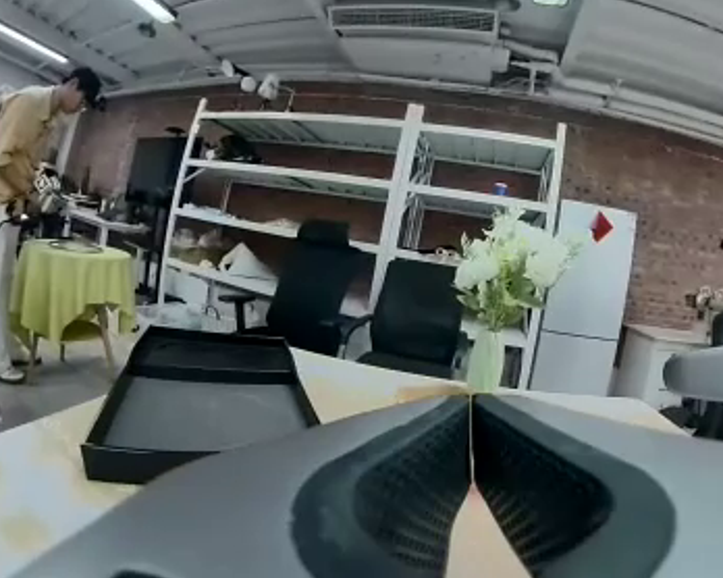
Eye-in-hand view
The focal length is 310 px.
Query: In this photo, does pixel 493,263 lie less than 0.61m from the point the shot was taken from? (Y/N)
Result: Y.
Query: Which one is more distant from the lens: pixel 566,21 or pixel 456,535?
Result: pixel 566,21
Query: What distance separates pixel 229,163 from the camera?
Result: Its depth is about 2.37m.
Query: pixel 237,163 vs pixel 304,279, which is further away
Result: Farther: pixel 237,163
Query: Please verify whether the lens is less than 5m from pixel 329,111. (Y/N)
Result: Y.
